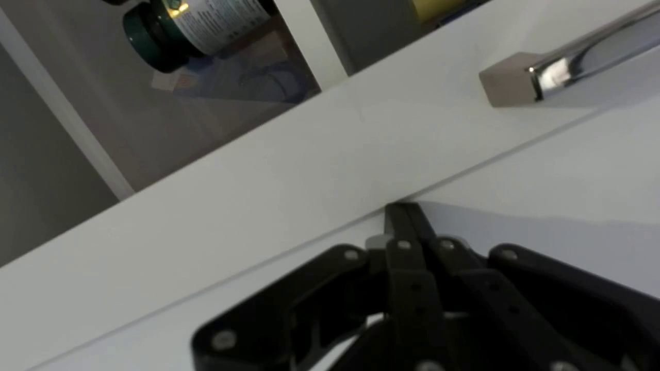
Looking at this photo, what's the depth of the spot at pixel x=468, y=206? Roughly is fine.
Around 0.17 m
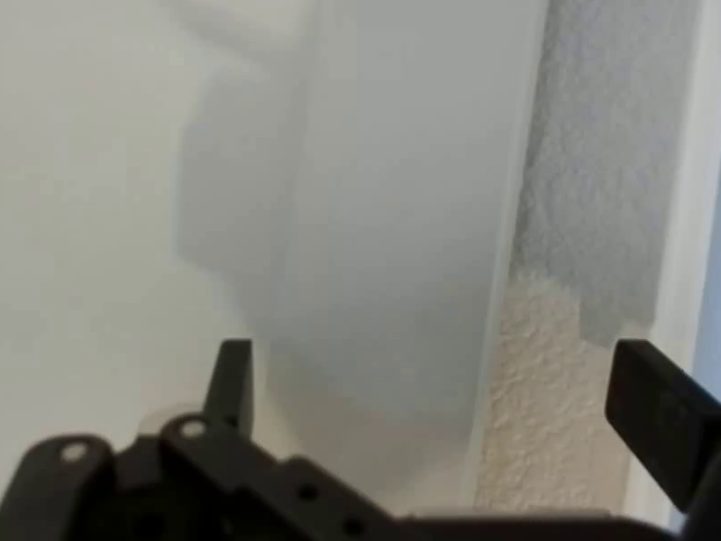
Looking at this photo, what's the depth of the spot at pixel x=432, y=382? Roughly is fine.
Around 0.17 m
